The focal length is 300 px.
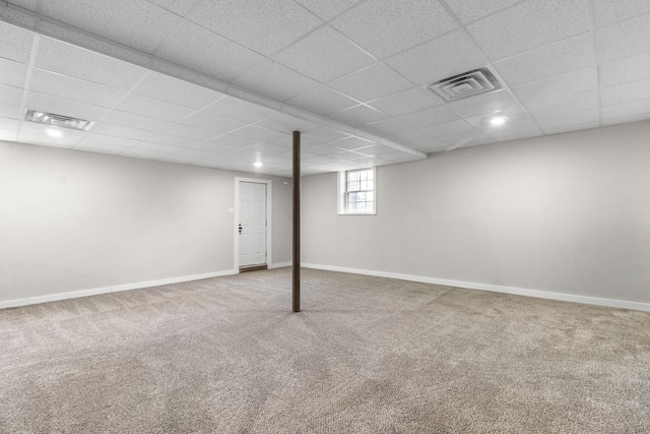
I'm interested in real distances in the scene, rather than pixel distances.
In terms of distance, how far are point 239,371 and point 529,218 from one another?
5061 millimetres

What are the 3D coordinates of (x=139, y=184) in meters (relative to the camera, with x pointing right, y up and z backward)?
(-3.66, 0.64, -6.00)

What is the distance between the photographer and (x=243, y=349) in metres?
3.00

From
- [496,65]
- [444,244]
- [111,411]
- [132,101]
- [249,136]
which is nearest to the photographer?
[111,411]

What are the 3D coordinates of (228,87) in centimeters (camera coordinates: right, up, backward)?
(-99, 131, -309)

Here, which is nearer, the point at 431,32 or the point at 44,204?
the point at 431,32

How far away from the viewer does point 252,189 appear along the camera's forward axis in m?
8.02

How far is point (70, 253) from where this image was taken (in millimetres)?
5188

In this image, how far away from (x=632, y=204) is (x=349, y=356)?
183 inches

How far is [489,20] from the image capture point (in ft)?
6.98

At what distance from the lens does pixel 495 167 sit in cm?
546

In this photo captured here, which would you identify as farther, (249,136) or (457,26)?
(249,136)

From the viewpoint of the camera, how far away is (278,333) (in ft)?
11.2

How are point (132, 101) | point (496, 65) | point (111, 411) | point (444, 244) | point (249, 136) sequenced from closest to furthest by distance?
1. point (111, 411)
2. point (496, 65)
3. point (132, 101)
4. point (249, 136)
5. point (444, 244)

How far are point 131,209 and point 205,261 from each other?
6.19 feet

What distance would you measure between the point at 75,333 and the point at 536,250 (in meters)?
6.60

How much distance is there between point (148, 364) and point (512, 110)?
15.9ft

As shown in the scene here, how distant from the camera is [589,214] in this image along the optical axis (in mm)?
4617

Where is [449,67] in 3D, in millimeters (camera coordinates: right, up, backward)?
(1133, 1359, -2768)

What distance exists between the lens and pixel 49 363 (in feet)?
8.93

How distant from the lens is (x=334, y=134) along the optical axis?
4531mm

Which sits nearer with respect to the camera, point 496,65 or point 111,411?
point 111,411

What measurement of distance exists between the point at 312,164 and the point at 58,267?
497 centimetres
